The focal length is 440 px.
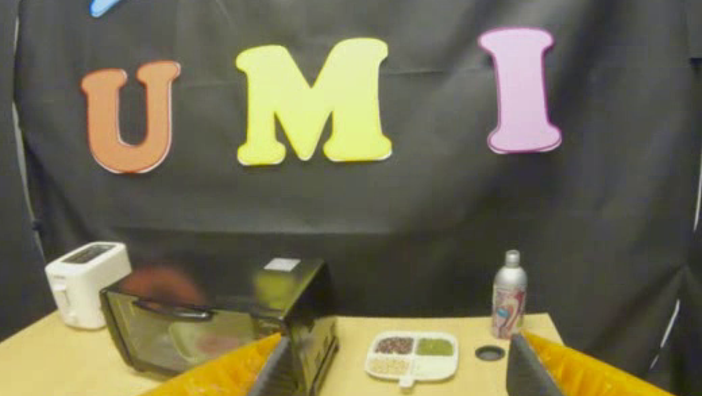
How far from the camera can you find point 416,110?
911 millimetres

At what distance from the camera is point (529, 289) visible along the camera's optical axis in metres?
0.942

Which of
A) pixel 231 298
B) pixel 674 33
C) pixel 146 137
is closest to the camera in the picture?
pixel 231 298

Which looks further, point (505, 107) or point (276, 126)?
point (276, 126)

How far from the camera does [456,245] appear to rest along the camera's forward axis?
95.6cm

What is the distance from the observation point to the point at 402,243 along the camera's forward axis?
980 millimetres

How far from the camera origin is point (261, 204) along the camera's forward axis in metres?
1.029

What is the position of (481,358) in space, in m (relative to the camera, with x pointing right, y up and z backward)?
(0.226, -0.330, -0.698)

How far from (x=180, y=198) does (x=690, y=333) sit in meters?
1.365

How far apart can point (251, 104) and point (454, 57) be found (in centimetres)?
48.1

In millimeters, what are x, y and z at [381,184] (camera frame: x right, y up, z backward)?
(68, 34, -961)

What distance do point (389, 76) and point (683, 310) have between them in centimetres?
99.2

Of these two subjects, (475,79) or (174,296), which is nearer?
(174,296)

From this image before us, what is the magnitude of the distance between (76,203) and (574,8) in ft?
4.858

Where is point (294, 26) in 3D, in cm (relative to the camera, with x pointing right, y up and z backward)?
(-13.8, 44.9, -92.6)

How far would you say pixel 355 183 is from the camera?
3.190 feet

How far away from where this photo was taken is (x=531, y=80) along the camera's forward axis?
0.832m

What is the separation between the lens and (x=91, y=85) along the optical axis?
1.050 metres

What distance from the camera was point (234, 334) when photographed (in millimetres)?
589

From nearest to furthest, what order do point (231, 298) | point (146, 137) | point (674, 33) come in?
point (231, 298)
point (674, 33)
point (146, 137)

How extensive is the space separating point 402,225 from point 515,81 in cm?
43.9

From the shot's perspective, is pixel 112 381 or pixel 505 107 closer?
pixel 112 381

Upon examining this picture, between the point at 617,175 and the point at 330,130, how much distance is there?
67.1cm
